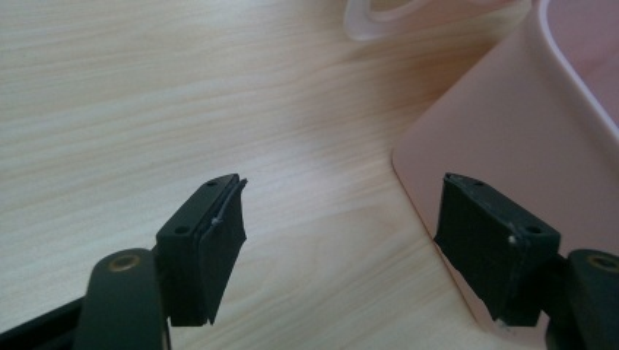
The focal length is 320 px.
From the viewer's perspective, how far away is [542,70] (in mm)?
107

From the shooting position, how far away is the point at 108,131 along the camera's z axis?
0.609 ft

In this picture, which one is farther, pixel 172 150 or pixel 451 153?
pixel 172 150

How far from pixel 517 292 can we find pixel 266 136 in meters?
0.166

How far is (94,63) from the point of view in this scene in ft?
0.643

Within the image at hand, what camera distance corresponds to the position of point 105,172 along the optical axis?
0.586 feet

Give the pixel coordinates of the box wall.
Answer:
[513, 139]

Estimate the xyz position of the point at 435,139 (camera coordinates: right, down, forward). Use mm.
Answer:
(69, -20, 174)

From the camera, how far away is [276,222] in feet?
0.634

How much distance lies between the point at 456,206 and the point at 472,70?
8.1 cm

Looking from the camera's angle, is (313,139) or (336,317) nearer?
(336,317)

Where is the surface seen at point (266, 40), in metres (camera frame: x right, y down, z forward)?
(-0.032, -0.100, 0.232)

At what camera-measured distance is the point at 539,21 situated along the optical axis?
0.106 m

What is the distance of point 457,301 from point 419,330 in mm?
34

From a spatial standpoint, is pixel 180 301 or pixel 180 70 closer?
pixel 180 301

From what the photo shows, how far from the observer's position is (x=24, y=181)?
0.167 m

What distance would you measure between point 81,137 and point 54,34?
0.073 metres

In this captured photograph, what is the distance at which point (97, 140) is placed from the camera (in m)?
0.183
